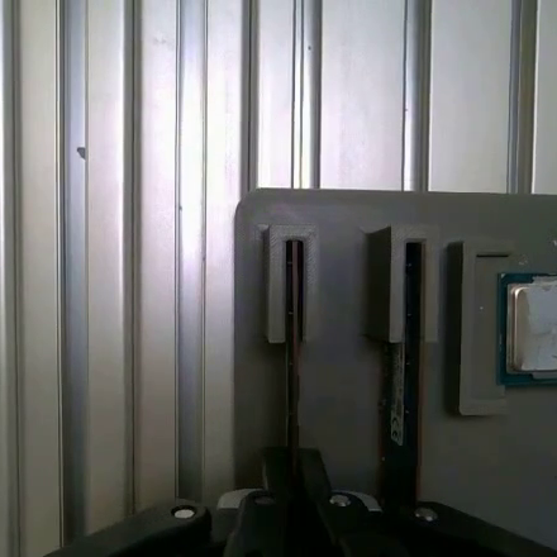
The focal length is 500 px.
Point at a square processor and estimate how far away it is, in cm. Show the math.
Position in the image: (550, 336)
Endpoints: (551, 275), (551, 382)
Apparent span = 382 − 275 = 107 px
Actual span ≈ 3.5 cm
Depth = focal length × actual span / apparent span = 500 × 3.5 / 107 = 16.4 cm
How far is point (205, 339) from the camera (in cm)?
17.1
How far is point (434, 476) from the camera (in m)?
0.17
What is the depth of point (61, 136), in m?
0.17
